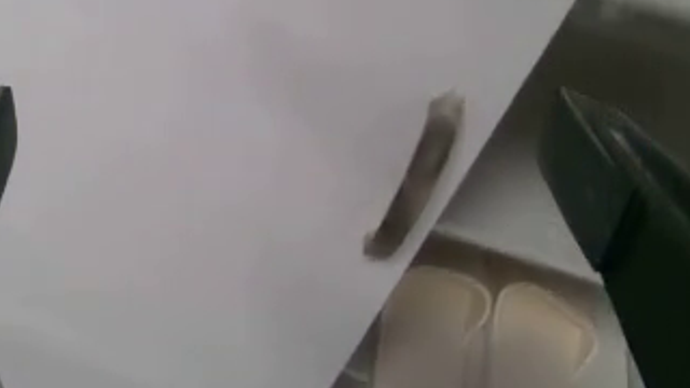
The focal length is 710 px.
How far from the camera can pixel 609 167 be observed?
10.9cm

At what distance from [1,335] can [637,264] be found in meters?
0.526

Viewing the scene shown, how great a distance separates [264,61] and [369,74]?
0.129ft

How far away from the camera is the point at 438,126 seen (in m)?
0.258

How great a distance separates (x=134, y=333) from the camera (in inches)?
18.58

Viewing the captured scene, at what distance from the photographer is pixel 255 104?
10.97 inches

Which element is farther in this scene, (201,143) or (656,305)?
(201,143)

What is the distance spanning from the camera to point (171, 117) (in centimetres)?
29.5

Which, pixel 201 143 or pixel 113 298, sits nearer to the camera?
pixel 201 143

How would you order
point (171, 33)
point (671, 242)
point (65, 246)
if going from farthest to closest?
point (65, 246)
point (171, 33)
point (671, 242)

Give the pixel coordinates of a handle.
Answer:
(412, 179)

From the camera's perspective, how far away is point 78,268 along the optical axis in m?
0.416

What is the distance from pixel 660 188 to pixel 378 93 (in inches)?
6.62

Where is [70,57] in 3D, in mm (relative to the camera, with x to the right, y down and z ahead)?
(-113, -56, 276)

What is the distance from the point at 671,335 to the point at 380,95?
178mm

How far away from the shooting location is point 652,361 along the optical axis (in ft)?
0.333

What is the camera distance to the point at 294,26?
0.246 metres

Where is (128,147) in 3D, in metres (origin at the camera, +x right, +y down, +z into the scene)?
(-0.101, -0.021, 0.316)
